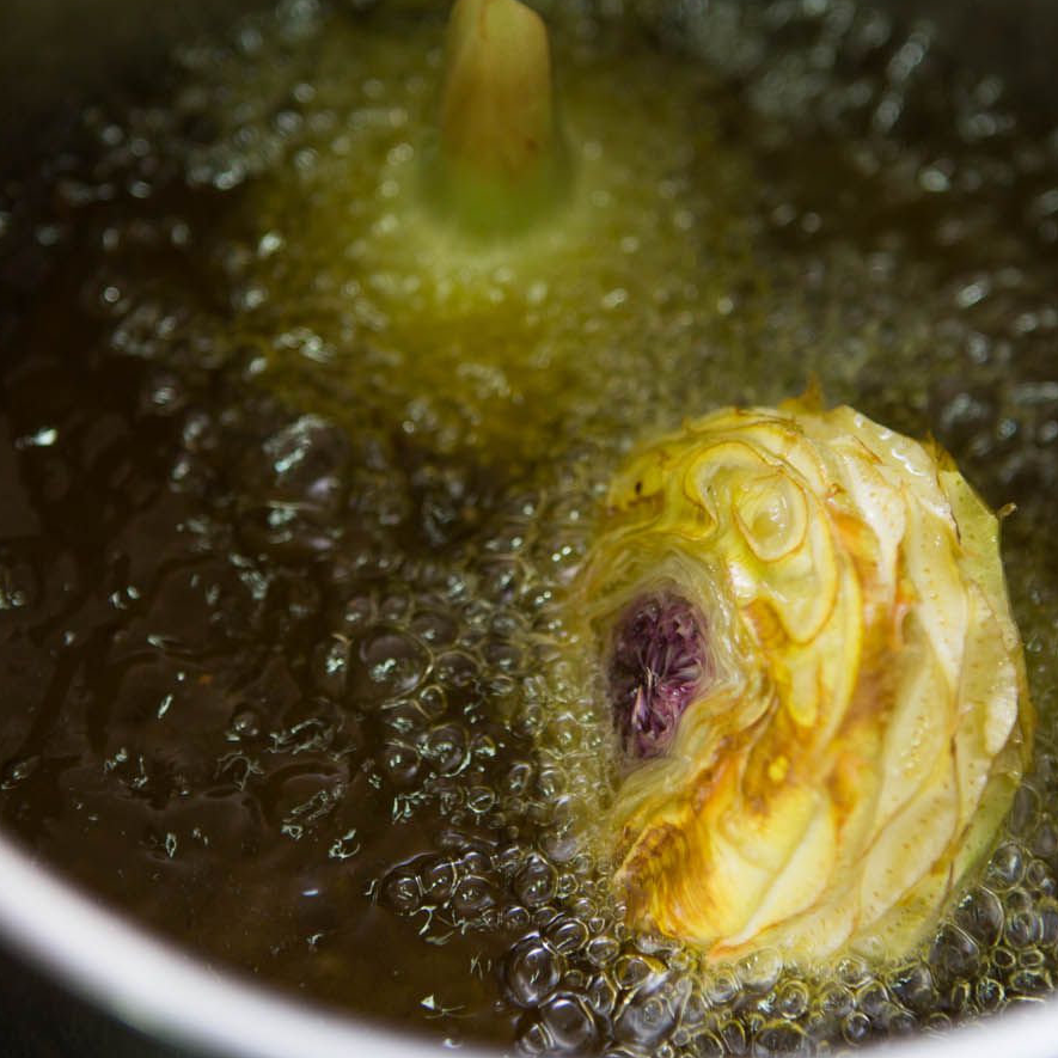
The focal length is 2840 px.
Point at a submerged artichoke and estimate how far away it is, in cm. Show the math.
Location: (800, 680)
Edge pixels: (784, 405), (817, 960)
Apparent size = √((817 − 784)² + (960 − 405)²) = 556 px
Physical size ≈ 6.2 cm
Distance = focal length × physical size ÷ apparent size = 2840 × 6.2 ÷ 556 = 31.7 cm
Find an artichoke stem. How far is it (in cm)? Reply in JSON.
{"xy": [497, 118], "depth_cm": 36.4}
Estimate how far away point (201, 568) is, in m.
0.355
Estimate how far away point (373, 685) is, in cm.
34.7
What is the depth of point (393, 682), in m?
0.348
